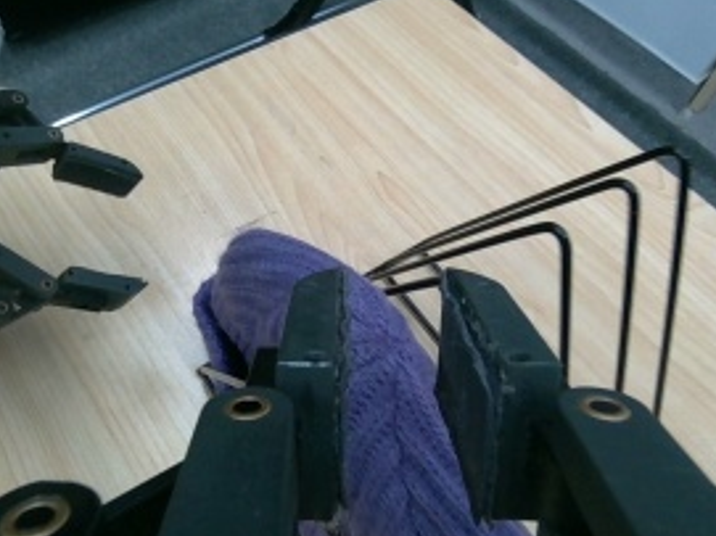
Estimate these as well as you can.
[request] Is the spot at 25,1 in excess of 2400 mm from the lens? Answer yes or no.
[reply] No.
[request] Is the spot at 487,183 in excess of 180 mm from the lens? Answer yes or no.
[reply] Yes.
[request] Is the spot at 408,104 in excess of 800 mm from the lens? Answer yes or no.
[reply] No.
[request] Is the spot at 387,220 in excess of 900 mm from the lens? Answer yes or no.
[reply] No.
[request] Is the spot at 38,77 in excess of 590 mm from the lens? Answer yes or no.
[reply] Yes.
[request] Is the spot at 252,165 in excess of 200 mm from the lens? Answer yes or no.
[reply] Yes.
